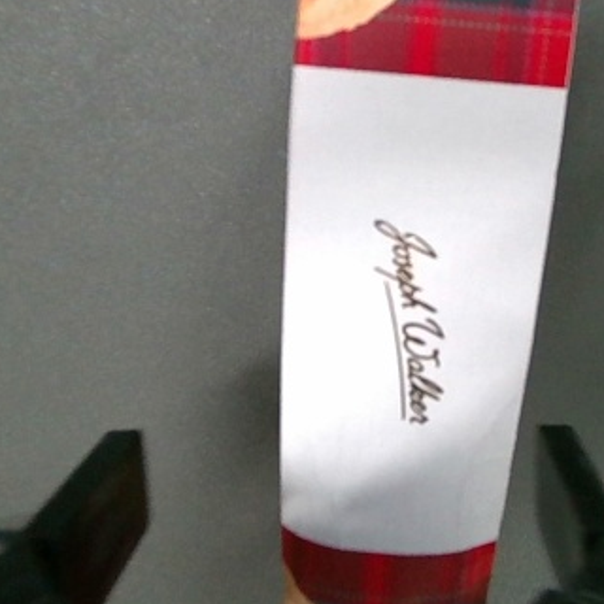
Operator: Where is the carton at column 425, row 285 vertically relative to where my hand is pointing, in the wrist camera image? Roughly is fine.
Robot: up by 45 millimeters
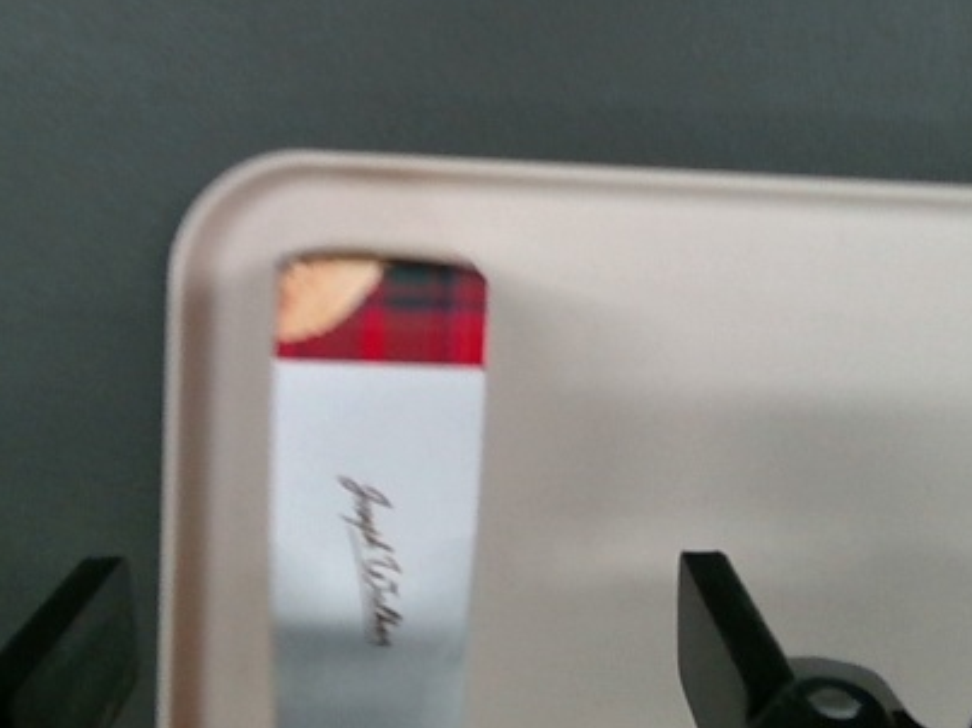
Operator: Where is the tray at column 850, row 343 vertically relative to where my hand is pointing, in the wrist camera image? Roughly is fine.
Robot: up by 13 millimeters
